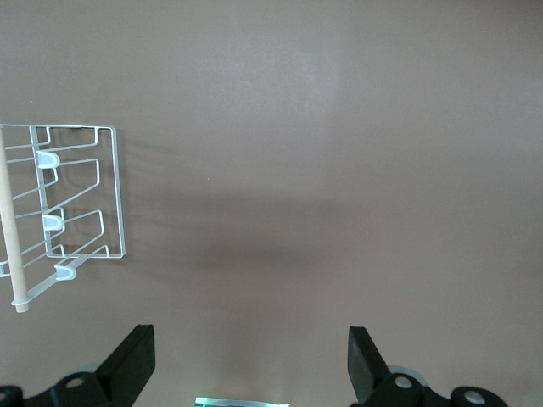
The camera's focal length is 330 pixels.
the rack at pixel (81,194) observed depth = 0.516 metres
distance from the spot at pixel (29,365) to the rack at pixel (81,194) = 0.400 metres
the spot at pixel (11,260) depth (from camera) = 0.407 metres
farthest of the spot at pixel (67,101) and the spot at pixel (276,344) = the spot at pixel (276,344)
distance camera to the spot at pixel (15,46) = 0.507 metres
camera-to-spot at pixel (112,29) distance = 0.505 metres
